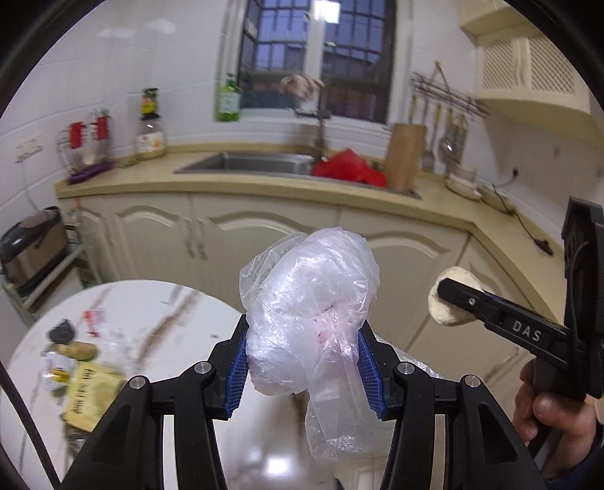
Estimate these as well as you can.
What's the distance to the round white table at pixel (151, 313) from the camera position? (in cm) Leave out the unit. 33.5
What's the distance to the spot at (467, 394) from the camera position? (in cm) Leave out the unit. 6.2
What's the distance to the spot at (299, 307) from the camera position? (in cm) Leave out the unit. 11.8
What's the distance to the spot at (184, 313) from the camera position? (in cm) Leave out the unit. 34.7
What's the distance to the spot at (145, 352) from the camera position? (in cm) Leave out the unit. 27.4
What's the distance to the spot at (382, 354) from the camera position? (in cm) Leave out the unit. 9.4
